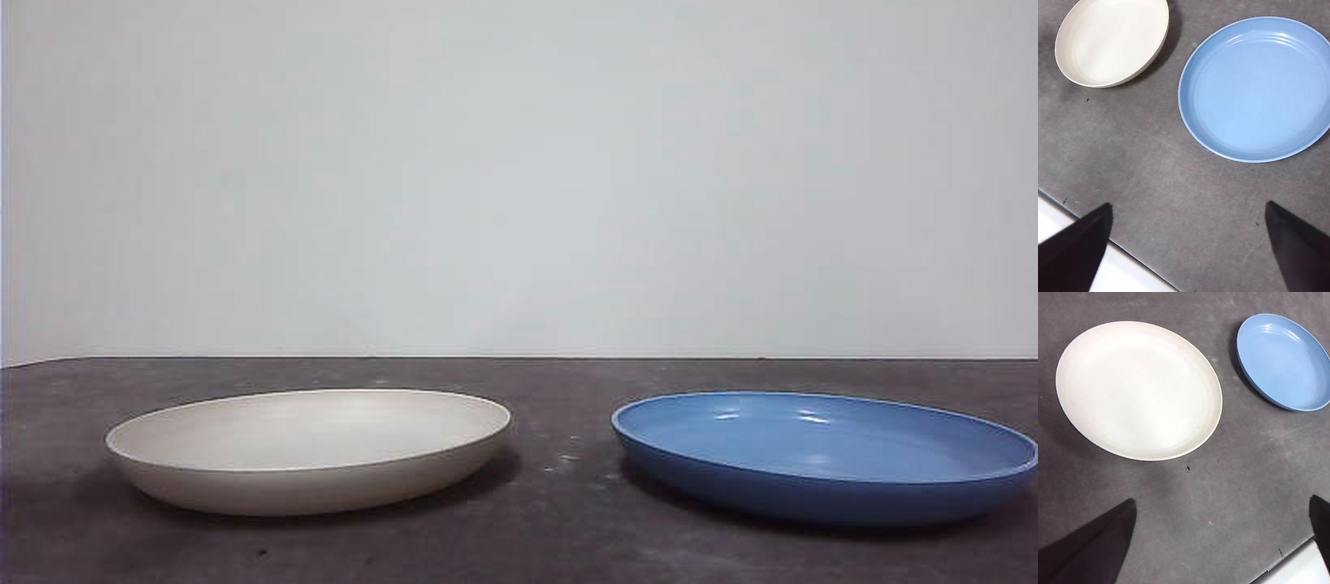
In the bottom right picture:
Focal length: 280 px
What up/down adjustment of the end effector, in its own frame, centers it on the blue plate @ (1286,360) in centimeters? No need to be exact. Don't use digits. Three centimetres up
Are my fingertips within 23 centimetres of the white plate @ (1138,390)? (yes/no) No
Estimate how much forward motion is left before the fingertips draw level with the blue plate @ (1286,360). Answer in centimeters. No need to be exact. Don't use digits. Forty-two centimetres
left/right distance from the fingertips to the blue plate @ (1286,360)
Answer in centimeters. No need to be exact. Don't use digits. Eleven centimetres right
